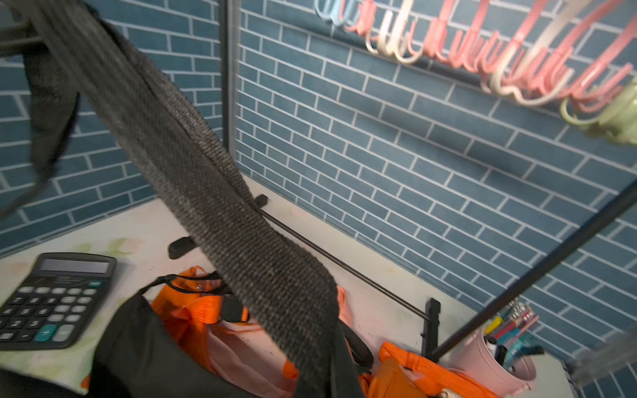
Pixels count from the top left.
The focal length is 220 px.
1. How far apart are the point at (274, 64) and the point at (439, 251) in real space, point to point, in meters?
0.698 meters
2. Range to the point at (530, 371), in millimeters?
401 millimeters
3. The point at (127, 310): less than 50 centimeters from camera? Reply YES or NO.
YES
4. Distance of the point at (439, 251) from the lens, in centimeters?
63.9 centimeters
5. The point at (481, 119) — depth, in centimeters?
49.5 centimeters
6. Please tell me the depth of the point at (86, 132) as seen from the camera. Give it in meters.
0.485 meters
